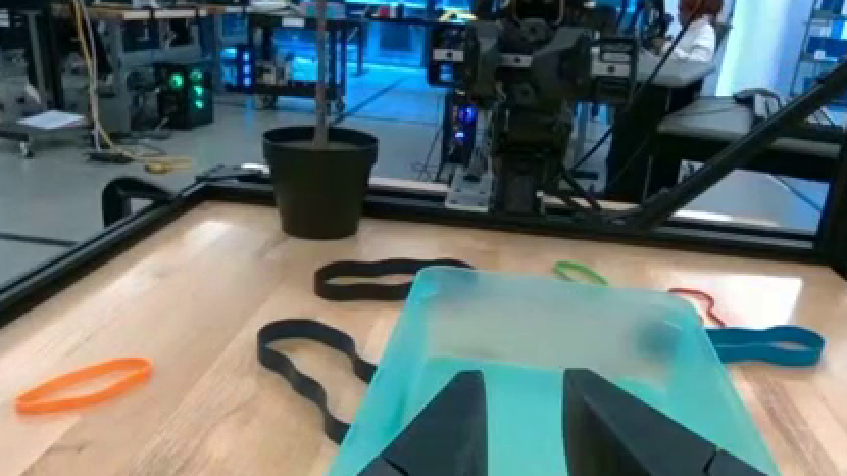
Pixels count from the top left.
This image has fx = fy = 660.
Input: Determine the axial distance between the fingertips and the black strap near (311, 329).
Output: Depth-wise, along the approach, the black strap near (311, 329) lies in front of the fingers by 34.5 cm.
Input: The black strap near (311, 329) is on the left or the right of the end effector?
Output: From the hand's current position, the black strap near (311, 329) is to the left.
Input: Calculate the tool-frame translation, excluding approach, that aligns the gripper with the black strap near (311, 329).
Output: In the gripper's frame, pointing the fingers straight at the black strap near (311, 329) calls for a shift of 12.0 cm to the left and 14.8 cm down.
